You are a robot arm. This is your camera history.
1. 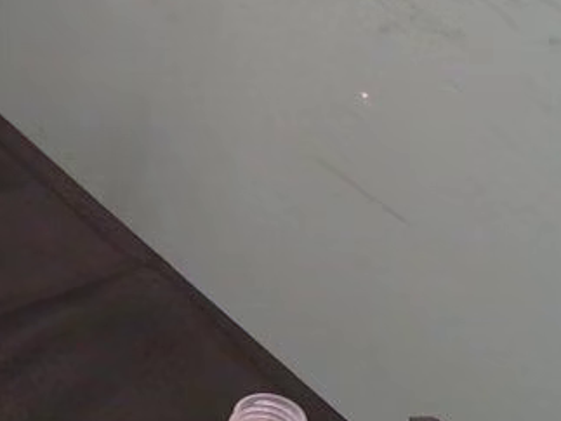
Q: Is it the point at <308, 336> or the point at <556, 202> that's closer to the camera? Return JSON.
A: {"result": "point at <556, 202>"}
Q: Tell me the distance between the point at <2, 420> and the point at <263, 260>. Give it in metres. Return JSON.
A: {"result_m": 0.534}
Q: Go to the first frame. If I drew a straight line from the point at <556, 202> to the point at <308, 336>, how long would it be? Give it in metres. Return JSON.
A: {"result_m": 0.309}
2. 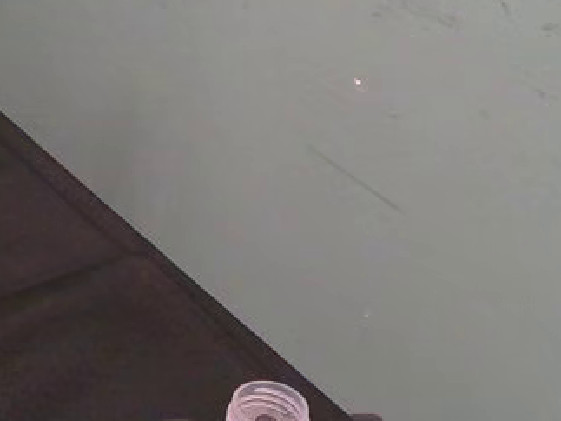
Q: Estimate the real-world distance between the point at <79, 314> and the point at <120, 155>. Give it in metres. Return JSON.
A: {"result_m": 0.543}
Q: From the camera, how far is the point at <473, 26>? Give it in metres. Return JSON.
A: {"result_m": 0.626}
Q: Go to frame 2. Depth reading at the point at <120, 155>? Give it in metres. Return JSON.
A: {"result_m": 0.846}
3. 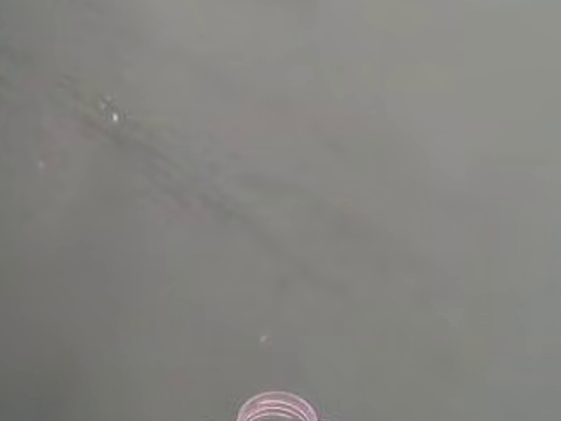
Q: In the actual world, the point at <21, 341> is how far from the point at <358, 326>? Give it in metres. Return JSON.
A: {"result_m": 0.474}
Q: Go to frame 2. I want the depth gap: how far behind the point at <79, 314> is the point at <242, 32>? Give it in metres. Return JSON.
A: {"result_m": 0.406}
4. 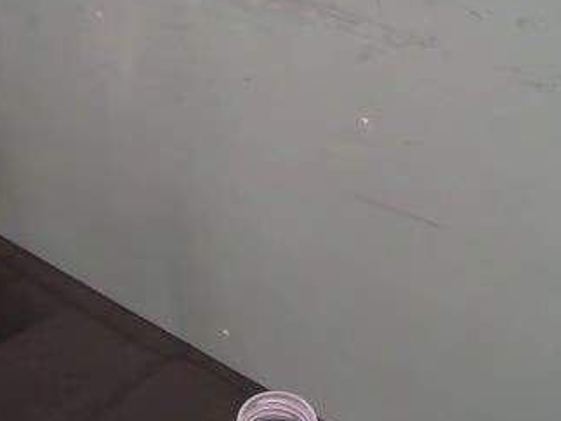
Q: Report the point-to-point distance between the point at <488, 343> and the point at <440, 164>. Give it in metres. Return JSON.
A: {"result_m": 0.199}
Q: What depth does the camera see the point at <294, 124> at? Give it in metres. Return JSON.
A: {"result_m": 0.764}
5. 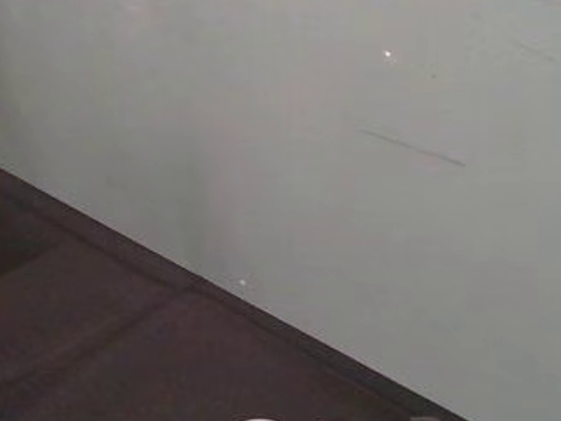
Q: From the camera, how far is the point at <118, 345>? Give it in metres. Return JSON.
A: {"result_m": 0.365}
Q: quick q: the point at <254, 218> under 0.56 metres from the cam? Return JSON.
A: {"result": false}
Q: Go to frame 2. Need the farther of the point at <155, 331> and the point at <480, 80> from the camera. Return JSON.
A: {"result": "point at <480, 80>"}
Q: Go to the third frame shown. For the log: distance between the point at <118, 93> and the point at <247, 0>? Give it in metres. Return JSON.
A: {"result_m": 0.201}
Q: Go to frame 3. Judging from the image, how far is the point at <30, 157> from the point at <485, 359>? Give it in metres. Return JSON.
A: {"result_m": 0.617}
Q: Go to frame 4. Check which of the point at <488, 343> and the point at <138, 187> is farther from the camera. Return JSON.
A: {"result": "point at <138, 187>"}
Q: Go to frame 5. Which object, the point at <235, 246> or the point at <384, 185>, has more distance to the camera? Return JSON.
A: {"result": "point at <235, 246>"}
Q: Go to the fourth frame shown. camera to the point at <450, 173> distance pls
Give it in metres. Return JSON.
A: {"result_m": 0.690}
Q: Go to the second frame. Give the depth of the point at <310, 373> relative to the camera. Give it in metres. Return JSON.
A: {"result_m": 0.787}
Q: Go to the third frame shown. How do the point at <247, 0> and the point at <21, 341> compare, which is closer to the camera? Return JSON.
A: {"result": "point at <247, 0>"}
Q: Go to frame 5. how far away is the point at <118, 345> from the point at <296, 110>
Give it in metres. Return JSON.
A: {"result_m": 0.447}
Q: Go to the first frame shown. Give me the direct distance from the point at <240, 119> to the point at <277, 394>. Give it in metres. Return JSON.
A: {"result_m": 0.452}
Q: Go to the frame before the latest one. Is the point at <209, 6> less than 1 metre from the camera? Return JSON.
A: {"result": true}
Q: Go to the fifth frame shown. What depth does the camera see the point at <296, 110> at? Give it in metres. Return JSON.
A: {"result_m": 0.759}
